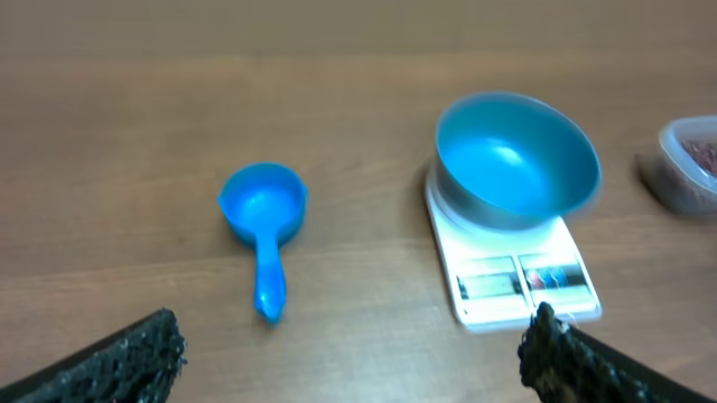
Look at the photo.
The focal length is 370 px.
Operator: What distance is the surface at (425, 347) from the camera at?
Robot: Approx. 13.9 inches.
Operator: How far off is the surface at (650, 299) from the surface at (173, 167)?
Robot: Approx. 22.8 inches.
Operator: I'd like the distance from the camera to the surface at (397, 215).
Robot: Approx. 17.2 inches.
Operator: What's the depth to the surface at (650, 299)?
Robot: Approx. 15.7 inches.
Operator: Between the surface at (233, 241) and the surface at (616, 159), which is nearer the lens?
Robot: The surface at (233, 241).
